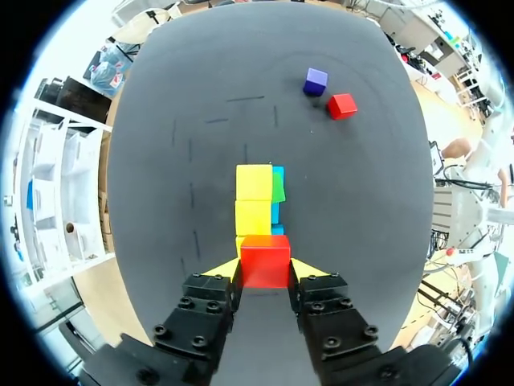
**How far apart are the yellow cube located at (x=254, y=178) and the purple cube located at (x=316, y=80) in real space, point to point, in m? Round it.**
0.18 m

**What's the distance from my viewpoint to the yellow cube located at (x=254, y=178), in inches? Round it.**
6 in.

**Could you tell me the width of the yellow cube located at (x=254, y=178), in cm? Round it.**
roughly 3 cm

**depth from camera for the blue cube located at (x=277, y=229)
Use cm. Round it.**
20 cm.

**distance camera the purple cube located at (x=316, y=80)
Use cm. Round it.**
Roughly 19 cm.

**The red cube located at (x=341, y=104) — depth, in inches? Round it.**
It's 8 in away.

